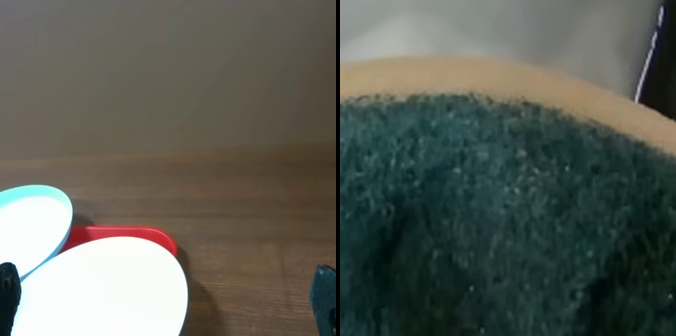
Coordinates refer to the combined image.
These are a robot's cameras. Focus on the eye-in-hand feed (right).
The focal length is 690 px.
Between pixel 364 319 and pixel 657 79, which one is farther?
pixel 657 79

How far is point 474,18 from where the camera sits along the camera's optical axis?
0.610ft

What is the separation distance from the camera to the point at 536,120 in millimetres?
68

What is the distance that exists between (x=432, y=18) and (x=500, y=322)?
0.128 m

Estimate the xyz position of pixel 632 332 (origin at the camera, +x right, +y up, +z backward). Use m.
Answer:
(0.014, -0.018, -0.076)

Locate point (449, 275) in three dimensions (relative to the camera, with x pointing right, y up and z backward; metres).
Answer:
(-0.006, -0.011, -0.069)

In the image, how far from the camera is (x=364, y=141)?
0.067 metres

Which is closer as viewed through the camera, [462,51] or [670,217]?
[670,217]

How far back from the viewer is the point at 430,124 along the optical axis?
0.220ft

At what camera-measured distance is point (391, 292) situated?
7.3cm

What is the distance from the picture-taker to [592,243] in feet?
0.235

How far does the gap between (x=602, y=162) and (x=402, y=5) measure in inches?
4.90

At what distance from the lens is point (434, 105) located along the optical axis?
6.6 centimetres

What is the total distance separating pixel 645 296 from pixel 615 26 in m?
0.132

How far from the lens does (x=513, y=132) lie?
68 mm

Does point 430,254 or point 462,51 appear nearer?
point 430,254
